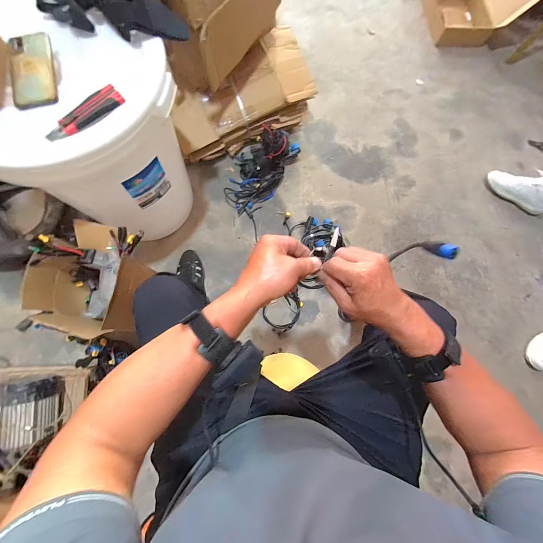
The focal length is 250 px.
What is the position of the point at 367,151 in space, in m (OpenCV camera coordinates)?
(0.415, -0.517, 1.112)

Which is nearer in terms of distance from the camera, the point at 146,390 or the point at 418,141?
the point at 146,390

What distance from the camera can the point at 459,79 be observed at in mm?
1182

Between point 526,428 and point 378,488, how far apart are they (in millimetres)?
191

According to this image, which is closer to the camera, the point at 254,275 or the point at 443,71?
the point at 254,275

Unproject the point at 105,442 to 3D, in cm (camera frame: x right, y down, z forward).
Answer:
(-14.8, 15.3, 22.3)

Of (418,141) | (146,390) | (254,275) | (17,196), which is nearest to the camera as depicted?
(146,390)

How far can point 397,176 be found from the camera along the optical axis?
41.67 inches

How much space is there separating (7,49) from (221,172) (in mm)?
642

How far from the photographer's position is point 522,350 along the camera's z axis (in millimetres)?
904

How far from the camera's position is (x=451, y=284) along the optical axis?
964 mm

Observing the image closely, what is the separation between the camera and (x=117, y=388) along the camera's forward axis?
24.8cm

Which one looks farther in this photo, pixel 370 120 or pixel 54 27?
pixel 370 120

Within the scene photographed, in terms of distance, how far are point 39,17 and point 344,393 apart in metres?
0.960

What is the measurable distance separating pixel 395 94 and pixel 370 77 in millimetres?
139

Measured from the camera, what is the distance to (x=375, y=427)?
17.52 inches

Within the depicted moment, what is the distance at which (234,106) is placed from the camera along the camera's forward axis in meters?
0.938

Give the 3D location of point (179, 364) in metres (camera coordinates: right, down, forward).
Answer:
(-0.100, 0.100, 0.272)

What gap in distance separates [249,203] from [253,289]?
0.742m

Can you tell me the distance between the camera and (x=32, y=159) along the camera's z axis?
1.529ft

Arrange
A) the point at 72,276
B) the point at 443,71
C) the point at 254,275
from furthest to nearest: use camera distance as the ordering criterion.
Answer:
the point at 443,71 → the point at 72,276 → the point at 254,275

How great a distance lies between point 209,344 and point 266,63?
1055 mm

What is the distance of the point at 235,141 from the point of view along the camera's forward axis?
1.013 meters
